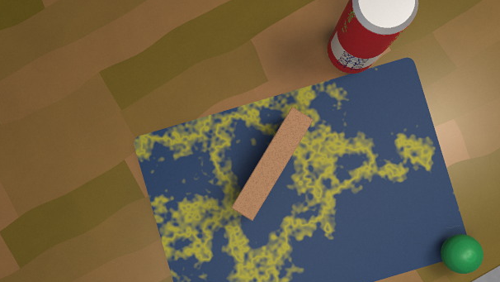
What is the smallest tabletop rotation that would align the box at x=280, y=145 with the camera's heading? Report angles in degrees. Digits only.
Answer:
30
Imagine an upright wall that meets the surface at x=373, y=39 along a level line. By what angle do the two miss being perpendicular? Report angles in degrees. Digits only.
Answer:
90
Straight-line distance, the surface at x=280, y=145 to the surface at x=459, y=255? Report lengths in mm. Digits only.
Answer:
207
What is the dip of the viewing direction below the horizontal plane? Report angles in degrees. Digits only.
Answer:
84
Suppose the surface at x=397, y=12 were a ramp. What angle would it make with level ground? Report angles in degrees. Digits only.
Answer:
0
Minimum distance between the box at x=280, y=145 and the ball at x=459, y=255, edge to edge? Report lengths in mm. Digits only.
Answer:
181
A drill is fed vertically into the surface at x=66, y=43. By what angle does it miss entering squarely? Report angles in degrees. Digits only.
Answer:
0
